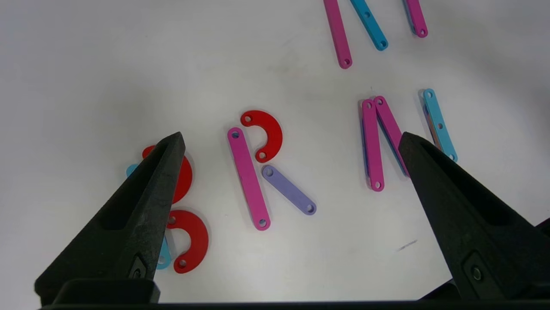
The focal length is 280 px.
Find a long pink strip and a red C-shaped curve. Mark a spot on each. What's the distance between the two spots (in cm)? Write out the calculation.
Long pink strip: pixel (375, 170), depth ≈ 38.2 cm
Red C-shaped curve: pixel (256, 117), depth ≈ 36.0 cm
Gap across the image ≈ 17.7 cm
Depth gap = 38.2 - 36.0 = 2.2 cm
Total distance = sqrt(gap across the image^2 + depth gap^2) = sqrt(17.7^2 + 2.2^2) = 17.8 cm
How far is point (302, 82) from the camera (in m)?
0.386
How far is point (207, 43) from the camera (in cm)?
36.3
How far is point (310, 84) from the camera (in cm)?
38.9
